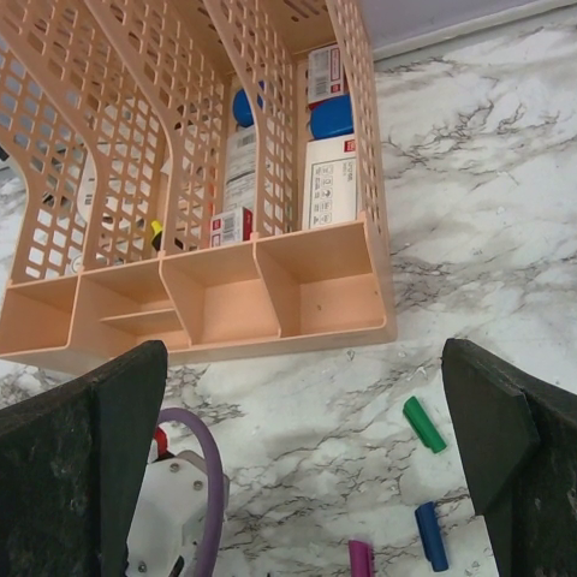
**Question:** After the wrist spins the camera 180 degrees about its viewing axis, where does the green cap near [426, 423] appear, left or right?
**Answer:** left

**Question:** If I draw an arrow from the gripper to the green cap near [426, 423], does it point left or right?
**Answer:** right

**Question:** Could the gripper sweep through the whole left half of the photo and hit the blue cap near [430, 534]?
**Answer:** no

